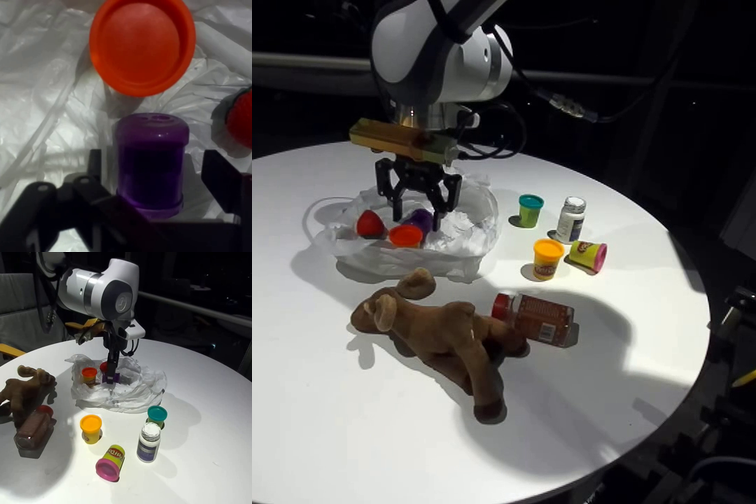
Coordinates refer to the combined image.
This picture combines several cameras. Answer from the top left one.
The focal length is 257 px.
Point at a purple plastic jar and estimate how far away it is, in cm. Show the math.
Location: (152, 168)
Opposite edges: (117, 162), (182, 169)
Apparent size = sqrt((182 - 117)**2 + (169 - 162)**2) = 65 px
Physical size ~ 3.8 cm
Depth = focal length * physical size / apparent size = 257 * 3.8 / 65 = 15.0 cm
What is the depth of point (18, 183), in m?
0.188
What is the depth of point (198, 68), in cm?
17.1
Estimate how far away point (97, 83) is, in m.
0.170
